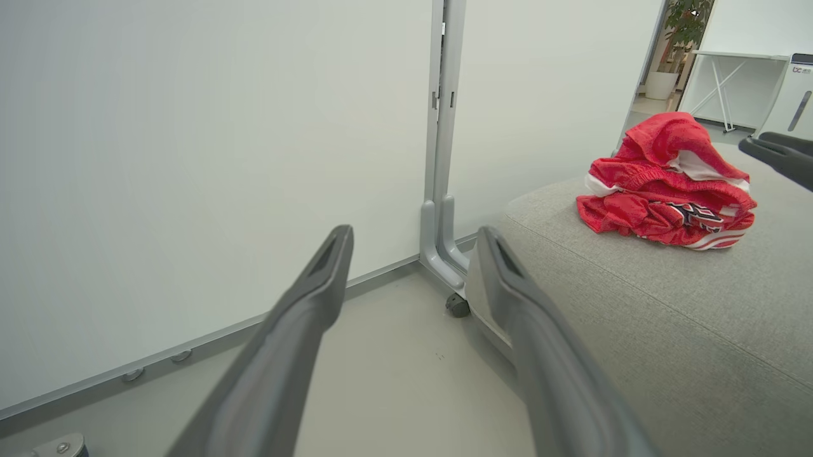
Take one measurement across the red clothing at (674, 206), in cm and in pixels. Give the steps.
Real size ≈ 16.9 cm
Edges: (620, 149), (712, 247)
Size in pixels = √((712 - 620)² + (247 - 149)²) = 134 px
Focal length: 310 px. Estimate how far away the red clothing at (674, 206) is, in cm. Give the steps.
Distance = focal length · real size / size in pixels = 310 · 16.9 / 134 = 39.1 cm
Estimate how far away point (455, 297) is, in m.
0.74
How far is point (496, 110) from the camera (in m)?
0.77
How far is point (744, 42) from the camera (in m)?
2.25
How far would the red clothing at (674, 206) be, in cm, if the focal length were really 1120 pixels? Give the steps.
Distance = focal length · real size / size in pixels = 1120 · 16.9 / 134 = 141.3 cm
